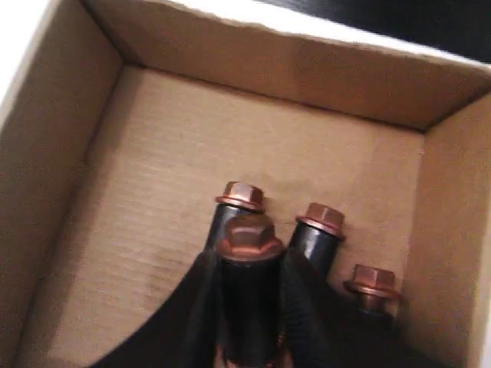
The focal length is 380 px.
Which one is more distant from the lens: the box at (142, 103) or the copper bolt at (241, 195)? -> box
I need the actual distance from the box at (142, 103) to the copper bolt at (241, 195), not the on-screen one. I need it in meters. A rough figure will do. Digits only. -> 0.06
